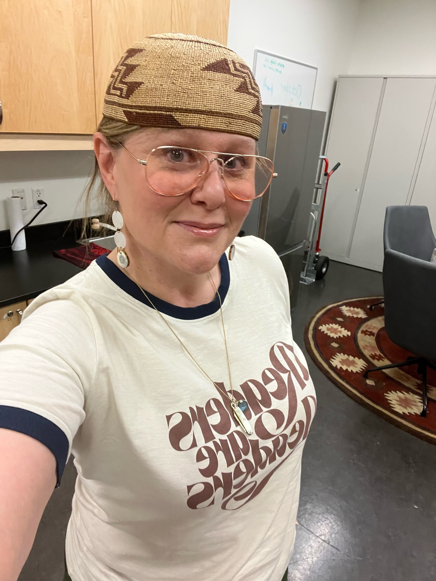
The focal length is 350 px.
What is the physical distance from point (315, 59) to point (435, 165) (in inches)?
66.8

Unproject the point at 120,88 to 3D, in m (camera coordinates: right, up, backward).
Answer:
(-0.16, 0.32, -0.56)

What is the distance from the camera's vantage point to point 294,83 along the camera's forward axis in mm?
3537

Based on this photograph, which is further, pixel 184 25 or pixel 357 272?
pixel 357 272

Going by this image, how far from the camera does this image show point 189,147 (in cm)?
55

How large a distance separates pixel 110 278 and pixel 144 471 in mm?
321

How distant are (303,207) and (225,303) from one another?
258 centimetres

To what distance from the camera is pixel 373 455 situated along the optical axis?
76.7 inches

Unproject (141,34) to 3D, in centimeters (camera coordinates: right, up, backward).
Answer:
(-36, 120, -166)

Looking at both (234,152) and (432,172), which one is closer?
(234,152)

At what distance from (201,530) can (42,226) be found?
1928mm

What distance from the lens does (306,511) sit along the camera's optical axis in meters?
1.64

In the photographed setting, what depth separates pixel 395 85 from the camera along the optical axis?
374 cm

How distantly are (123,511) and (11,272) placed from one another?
4.66 ft

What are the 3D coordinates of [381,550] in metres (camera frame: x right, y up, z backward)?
(0.69, -1.11, -1.50)

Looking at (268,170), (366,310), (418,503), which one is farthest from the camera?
(366,310)

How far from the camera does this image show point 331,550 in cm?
150

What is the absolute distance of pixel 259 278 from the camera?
87cm

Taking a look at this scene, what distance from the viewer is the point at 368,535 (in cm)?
156

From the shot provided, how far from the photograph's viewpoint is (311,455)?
1929 mm

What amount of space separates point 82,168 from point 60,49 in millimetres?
837

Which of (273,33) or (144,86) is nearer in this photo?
(144,86)

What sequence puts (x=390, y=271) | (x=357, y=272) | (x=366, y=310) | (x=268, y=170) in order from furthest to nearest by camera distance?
(x=357, y=272)
(x=366, y=310)
(x=390, y=271)
(x=268, y=170)
